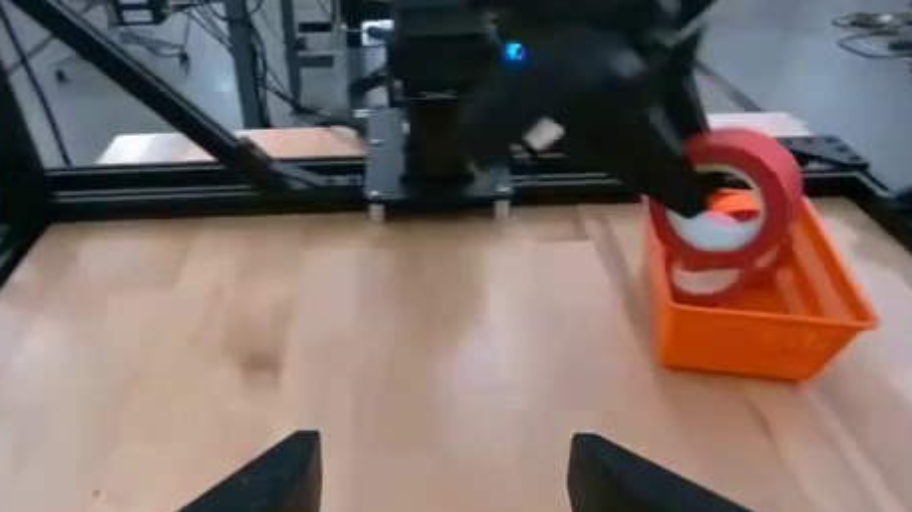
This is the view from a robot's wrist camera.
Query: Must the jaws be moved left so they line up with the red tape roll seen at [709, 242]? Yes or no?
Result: no
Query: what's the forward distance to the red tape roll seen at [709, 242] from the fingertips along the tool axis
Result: Around 0.299 meters forward.
